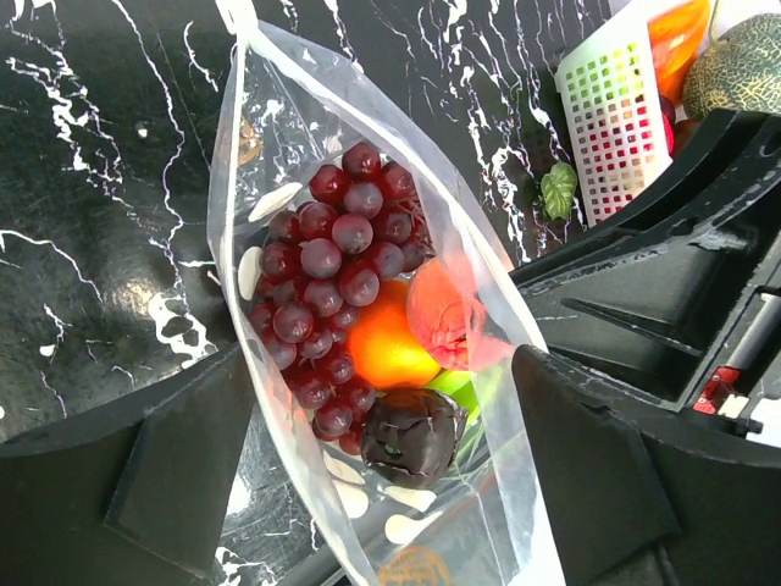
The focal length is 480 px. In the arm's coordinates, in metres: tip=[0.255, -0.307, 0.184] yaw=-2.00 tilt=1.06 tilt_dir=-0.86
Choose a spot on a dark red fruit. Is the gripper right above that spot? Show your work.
Dark red fruit: pixel (330, 183)
Spot straight below the gripper: (216, 337)
Gap right in the picture ≈ 0.034 m
Gap up in the picture ≈ 0.084 m
Picture right, in the arm's axes = (cos(yaw), sin(yaw)) = (cos(-2.00), sin(-2.00)) = (-0.416, -0.909)
Picture up, in the arm's axes = (-sin(yaw), cos(yaw)) = (0.909, -0.416)
Move = gap right × picture right + gap up × picture up = 0.034 × (-0.416, -0.909) + 0.084 × (0.909, -0.416) = (0.062, -0.066) m
New position = tip + move = (0.255, -0.307) + (0.062, -0.066) = (0.317, -0.373) m
Length of the move = √(0.062² + (-0.066)²) = 0.091 m
Lined up (within 0.02 m)? 0.091 ≥ 0.02, so no
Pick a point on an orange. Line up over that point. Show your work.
Orange: pixel (388, 357)
Spot straight below the gripper: (216, 337)
Gap right in the picture ≈ 0.068 m
Gap up in the picture ≈ -0.009 m
Picture right, in the arm's axes = (cos(yaw), sin(yaw)) = (cos(-2.00), sin(-2.00)) = (-0.416, -0.909)
Picture up, in the arm's axes = (-sin(yaw), cos(yaw)) = (0.909, -0.416)
Move = gap right × picture right + gap up × picture up = 0.068 × (-0.416, -0.909) + (-0.009) × (0.909, -0.416) = (-0.036, -0.058) m
New position = tip + move = (0.255, -0.307) + (-0.036, -0.058) = (0.219, -0.365) m
Length of the move = √((-0.036)² + (-0.058)²) = 0.068 m
Lined up already (within 0.02 m)? 0.068 ≥ 0.02, so no
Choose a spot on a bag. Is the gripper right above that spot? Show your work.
Bag: pixel (299, 104)
Spot straight below the gripper: (216, 337)
Gap right in the picture ≈ 0.049 m
Gap up in the picture ≈ 0.155 m
Picture right, in the arm's axes = (cos(yaw), sin(yaw)) = (cos(-2.00), sin(-2.00)) = (-0.416, -0.909)
Picture up, in the arm's axes = (-sin(yaw), cos(yaw)) = (0.909, -0.416)
Move = gap right × picture right + gap up × picture up = 0.049 × (-0.416, -0.909) + 0.155 × (0.909, -0.416) = (0.121, -0.109) m
New position = tip + move = (0.255, -0.307) + (0.121, -0.109) = (0.376, -0.416) m
Length of the move = √(0.121² + (-0.109)²) = 0.163 m
Lined up (within 0.02 m)? 0.163 ≥ 0.02, so no
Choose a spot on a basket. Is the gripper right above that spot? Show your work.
Basket: pixel (605, 79)
Spot straight below the gripper: (216, 337)
Gap right in the picture ≈ 0.312 m
Gap up in the picture ≈ 0.230 m
Picture right, in the arm's axes = (cos(yaw), sin(yaw)) = (cos(-2.00), sin(-2.00)) = (-0.416, -0.909)
Picture up, in the arm's axes = (-sin(yaw), cos(yaw)) = (0.909, -0.416)
Move = gap right × picture right + gap up × picture up = 0.312 × (-0.416, -0.909) + 0.230 × (0.909, -0.416) = (0.079, -0.379) m
New position = tip + move = (0.255, -0.307) + (0.079, -0.379) = (0.334, -0.686) m
Length of the move = √(0.079² + (-0.379)²) = 0.387 m
Lined up (within 0.02 m)? 0.387 ≥ 0.02, so no
